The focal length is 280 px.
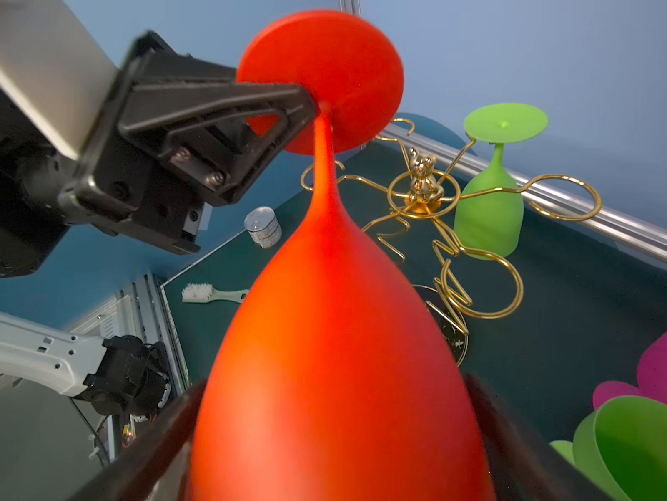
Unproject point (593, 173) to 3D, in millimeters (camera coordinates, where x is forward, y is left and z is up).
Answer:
(478, -444, 124)

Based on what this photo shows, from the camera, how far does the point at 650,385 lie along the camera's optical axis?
0.965 feet

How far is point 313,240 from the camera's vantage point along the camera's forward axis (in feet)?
0.283

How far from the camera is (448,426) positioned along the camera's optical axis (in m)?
0.068

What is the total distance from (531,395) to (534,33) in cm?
50.7

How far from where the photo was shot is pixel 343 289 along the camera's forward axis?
0.247 ft

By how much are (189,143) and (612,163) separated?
2.009 feet

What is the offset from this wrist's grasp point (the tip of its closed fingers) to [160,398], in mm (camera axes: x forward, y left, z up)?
(395, 294, -190)

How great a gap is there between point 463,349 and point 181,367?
1.673 feet

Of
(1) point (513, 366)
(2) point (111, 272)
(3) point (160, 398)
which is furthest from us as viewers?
(2) point (111, 272)

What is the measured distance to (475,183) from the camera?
0.346m

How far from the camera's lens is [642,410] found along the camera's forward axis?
0.255 m

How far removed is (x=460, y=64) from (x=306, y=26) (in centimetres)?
58.2

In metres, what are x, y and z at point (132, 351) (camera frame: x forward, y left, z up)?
(0.434, 0.306, -0.143)

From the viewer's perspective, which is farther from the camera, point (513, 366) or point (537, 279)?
point (537, 279)

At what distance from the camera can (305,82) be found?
0.119m

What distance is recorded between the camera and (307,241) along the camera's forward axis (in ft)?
0.286

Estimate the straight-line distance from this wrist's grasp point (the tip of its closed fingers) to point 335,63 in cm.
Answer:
11.8

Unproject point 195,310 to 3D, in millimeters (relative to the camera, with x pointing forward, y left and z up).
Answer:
(626, 306, -122)

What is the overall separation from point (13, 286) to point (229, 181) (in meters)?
0.748

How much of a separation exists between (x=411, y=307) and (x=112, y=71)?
174 millimetres

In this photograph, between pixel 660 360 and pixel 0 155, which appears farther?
pixel 660 360

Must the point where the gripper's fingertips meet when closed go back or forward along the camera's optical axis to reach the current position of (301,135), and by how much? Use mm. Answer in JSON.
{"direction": "forward", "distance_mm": 41}

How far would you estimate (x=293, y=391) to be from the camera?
2.45 inches

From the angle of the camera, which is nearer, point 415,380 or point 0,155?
point 415,380

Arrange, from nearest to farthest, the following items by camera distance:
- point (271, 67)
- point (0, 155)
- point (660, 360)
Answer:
point (271, 67) < point (0, 155) < point (660, 360)

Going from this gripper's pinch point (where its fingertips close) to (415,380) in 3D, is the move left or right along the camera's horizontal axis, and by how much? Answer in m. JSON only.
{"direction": "right", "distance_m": 0.022}
